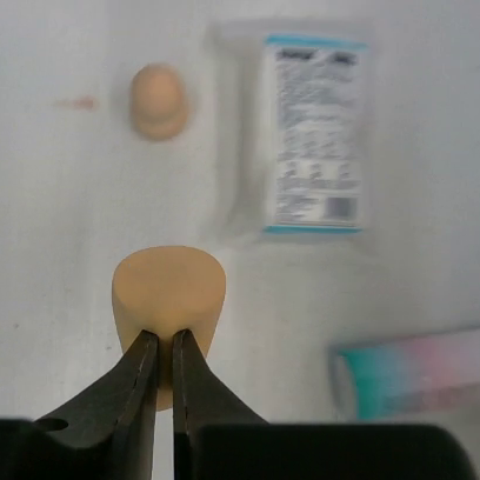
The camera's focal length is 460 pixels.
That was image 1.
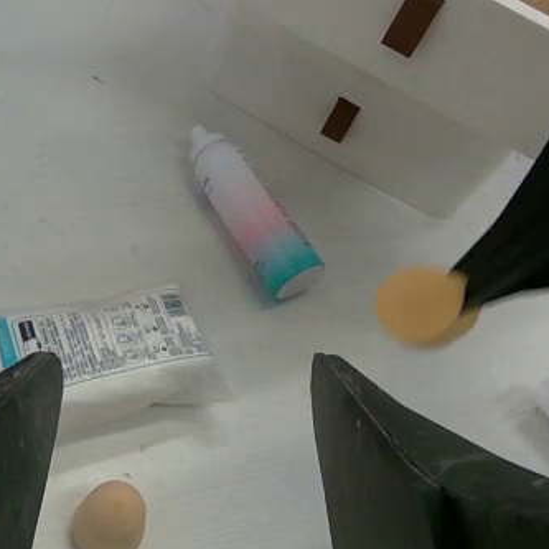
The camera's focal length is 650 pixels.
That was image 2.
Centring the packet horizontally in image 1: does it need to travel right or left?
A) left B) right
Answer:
A
